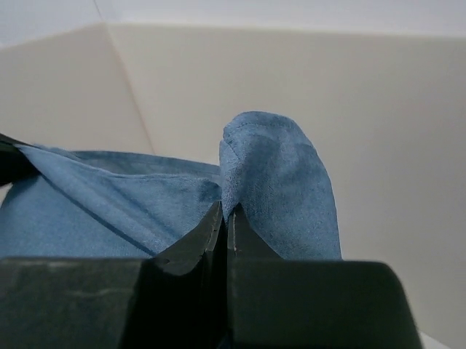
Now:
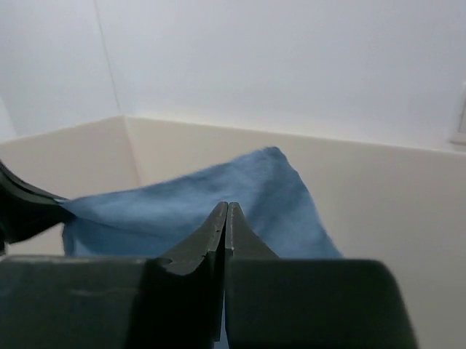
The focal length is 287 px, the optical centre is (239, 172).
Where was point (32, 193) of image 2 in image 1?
moved
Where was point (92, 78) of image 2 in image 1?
out of view
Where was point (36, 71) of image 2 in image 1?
out of view
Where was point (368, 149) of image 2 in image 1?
[444, 50]
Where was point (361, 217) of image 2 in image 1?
[415, 151]
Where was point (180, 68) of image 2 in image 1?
out of view
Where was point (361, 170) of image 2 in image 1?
[426, 85]
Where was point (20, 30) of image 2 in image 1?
out of view
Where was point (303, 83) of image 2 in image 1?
out of view
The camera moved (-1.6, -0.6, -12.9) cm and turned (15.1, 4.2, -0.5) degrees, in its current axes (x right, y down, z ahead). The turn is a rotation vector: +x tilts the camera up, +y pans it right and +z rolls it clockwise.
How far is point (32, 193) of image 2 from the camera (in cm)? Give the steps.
Match in image 1: it moved, so can't triangulate
Depth ≈ 34.7 cm
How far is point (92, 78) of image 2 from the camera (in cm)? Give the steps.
Match in image 1: out of view, so can't triangulate
Depth ≈ 86.0 cm
